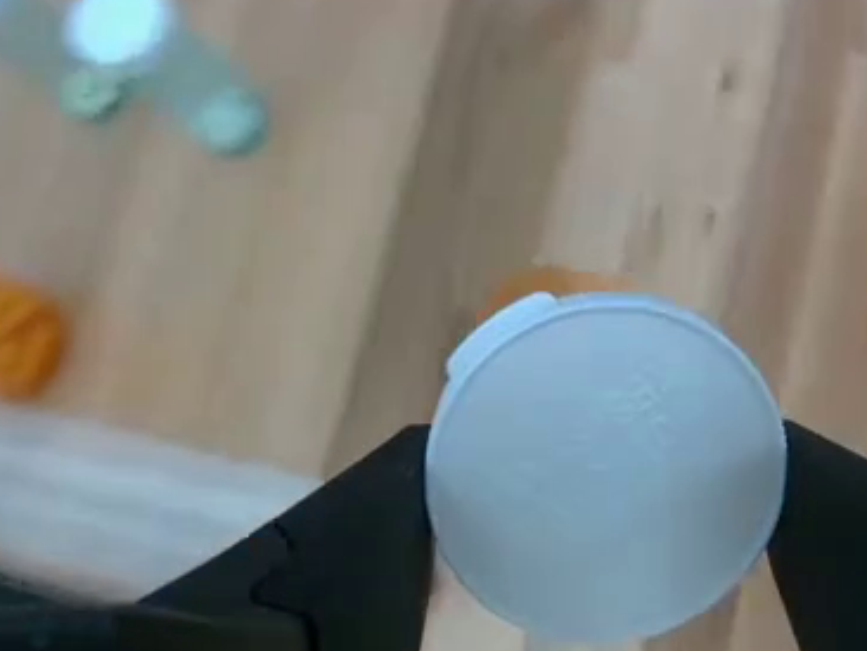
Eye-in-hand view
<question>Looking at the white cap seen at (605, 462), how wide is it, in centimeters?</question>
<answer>4 centimeters</answer>
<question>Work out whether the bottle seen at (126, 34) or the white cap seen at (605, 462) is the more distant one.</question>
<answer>The bottle</answer>
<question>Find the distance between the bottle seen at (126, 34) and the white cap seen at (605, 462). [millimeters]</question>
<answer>177 millimeters</answer>
